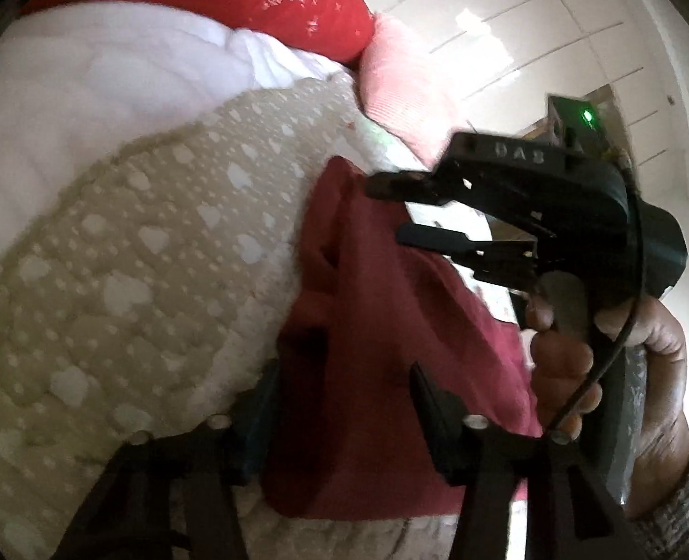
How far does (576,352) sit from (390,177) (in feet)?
0.464

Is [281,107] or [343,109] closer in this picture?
[281,107]

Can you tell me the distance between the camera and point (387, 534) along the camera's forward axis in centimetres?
11.0

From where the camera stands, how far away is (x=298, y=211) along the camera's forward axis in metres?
0.181

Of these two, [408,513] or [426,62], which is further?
[426,62]

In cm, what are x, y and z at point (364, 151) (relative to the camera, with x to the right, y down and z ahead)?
(2.4, -16.3, 33.9)

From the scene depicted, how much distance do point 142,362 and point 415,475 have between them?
141 millimetres

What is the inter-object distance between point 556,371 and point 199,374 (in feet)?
0.503

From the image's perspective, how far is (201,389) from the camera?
88 mm

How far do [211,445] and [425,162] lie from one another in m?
0.611

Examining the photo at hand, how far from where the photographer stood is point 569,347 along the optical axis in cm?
10.2

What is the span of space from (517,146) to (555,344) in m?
0.091

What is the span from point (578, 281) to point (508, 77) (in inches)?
86.88

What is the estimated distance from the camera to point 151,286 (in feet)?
0.290

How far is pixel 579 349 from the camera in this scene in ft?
0.322

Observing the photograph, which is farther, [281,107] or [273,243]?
[281,107]

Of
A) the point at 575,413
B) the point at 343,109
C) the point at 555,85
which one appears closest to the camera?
the point at 575,413

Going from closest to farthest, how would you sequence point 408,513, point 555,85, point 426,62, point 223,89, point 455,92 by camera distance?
point 408,513 → point 223,89 → point 426,62 → point 455,92 → point 555,85

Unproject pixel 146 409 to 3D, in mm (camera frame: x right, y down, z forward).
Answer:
(-63, 40, 69)

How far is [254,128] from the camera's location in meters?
0.178

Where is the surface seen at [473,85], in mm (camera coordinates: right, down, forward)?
(890, -1370, 1546)

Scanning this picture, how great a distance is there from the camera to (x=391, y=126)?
446 millimetres

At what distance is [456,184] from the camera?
5.01 inches
